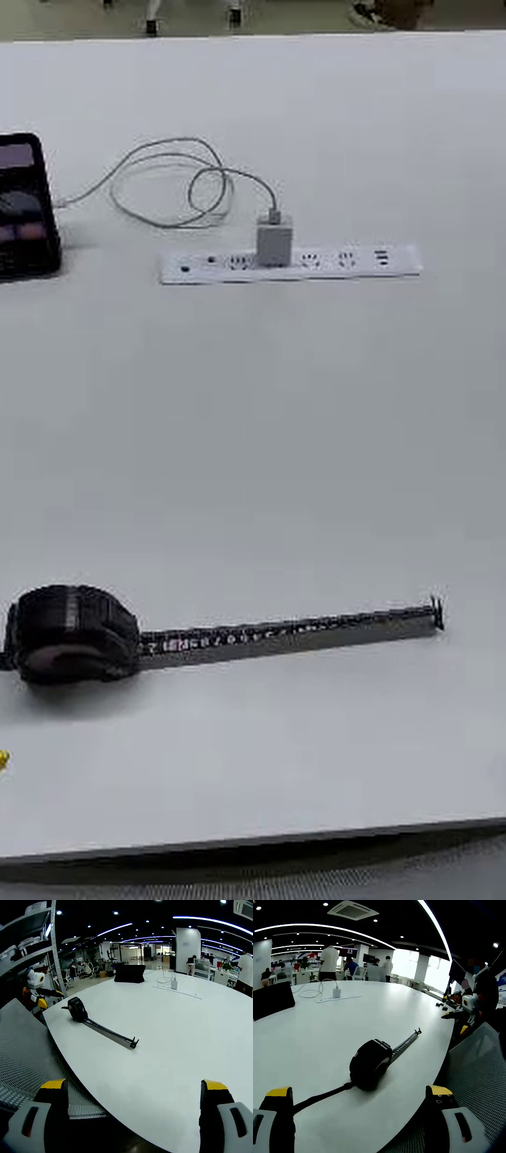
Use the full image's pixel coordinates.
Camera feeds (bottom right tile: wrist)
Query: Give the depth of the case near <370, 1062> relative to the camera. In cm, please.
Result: 16.7 centimetres
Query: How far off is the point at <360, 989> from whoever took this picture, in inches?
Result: 35.4 inches
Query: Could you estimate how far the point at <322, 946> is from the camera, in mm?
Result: 4840 millimetres
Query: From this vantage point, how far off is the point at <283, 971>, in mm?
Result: 1722 millimetres
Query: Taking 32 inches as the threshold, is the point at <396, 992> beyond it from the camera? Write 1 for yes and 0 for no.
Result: 1
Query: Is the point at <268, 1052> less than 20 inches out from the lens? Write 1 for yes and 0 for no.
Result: 1
